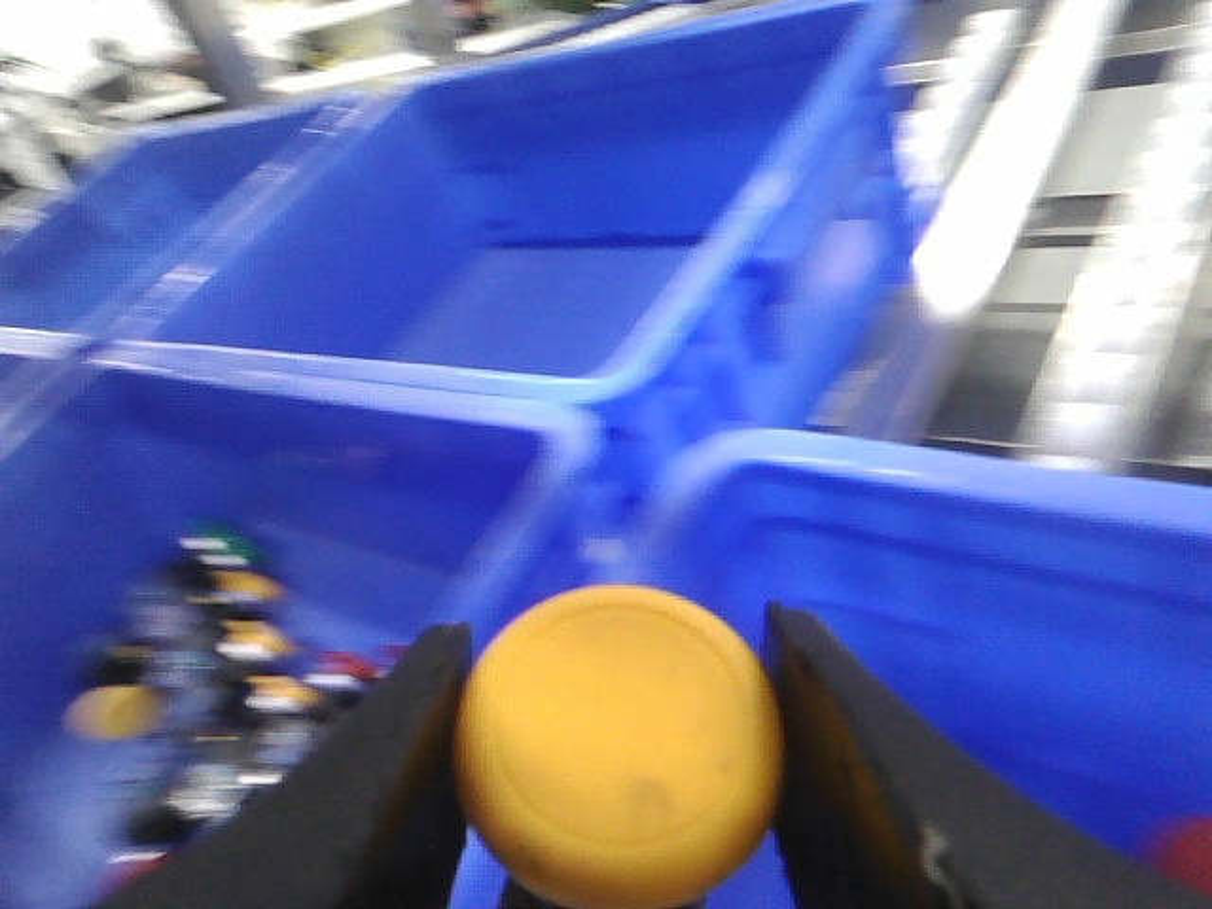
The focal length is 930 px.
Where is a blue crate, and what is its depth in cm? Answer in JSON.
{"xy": [650, 231], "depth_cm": 73.7}
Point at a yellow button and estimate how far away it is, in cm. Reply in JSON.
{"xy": [620, 737], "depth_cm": 10.9}
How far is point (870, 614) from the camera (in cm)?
34.2
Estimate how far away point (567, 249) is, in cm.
80.5
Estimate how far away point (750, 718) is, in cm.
11.0
